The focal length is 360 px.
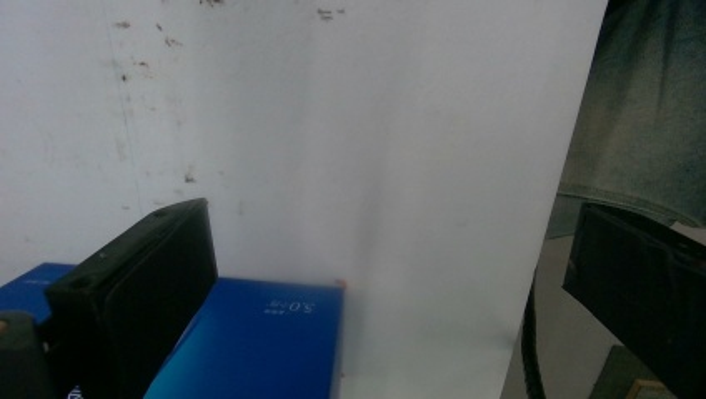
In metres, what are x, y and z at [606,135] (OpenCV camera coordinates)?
(0.239, -0.061, 0.338)

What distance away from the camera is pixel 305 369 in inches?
8.12

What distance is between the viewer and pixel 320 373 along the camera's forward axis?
205mm

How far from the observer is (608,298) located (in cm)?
8.1

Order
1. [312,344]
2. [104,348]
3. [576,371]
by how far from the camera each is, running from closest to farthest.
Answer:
[104,348] < [312,344] < [576,371]

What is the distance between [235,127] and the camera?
0.242m

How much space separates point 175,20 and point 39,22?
0.087 m

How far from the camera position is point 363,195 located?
0.256 m

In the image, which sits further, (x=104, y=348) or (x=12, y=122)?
(x=12, y=122)

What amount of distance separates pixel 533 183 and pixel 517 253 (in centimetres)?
5.5

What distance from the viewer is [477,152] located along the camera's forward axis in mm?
241

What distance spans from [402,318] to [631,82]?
1.001 feet

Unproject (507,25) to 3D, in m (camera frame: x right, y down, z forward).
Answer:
(0.091, -0.104, 0.213)

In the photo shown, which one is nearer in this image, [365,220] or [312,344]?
[312,344]

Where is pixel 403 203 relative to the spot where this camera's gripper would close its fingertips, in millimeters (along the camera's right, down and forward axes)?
(26, -5, 143)

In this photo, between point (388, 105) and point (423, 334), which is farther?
point (423, 334)

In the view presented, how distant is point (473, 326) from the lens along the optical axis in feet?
0.960

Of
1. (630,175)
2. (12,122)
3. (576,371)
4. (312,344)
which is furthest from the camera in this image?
(576,371)

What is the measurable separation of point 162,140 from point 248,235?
8.9cm

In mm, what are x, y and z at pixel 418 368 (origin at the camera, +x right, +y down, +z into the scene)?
(56, 145, 311)

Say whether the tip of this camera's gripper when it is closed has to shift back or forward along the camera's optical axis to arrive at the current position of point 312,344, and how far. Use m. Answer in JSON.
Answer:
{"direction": "forward", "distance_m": 0.111}

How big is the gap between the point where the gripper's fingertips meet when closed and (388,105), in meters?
0.138

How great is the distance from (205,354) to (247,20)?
0.201 m

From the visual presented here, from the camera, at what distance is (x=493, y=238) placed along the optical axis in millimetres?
263

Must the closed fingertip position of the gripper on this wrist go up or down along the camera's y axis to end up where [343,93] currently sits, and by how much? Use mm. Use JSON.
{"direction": "up", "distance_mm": 76}

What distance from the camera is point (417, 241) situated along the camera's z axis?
0.267m

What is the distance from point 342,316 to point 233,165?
13.6cm
